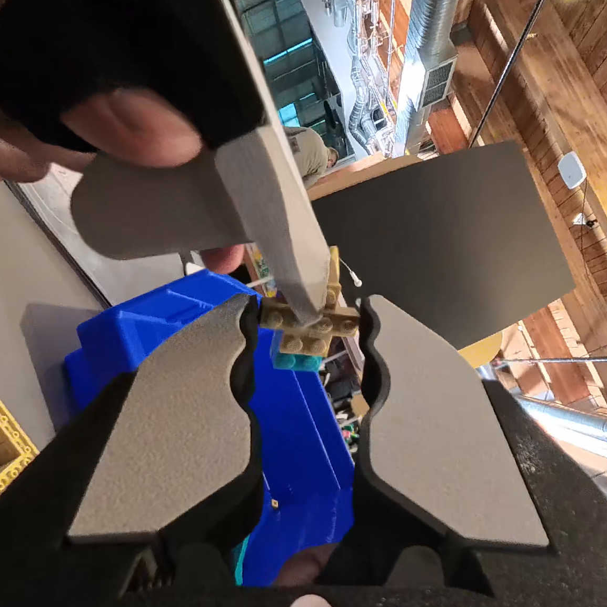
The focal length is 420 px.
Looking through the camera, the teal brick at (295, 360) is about 0.141 m away.
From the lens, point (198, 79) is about 0.094 m away.
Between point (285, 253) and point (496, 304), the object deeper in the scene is point (496, 304).
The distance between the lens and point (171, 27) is 0.089 m.
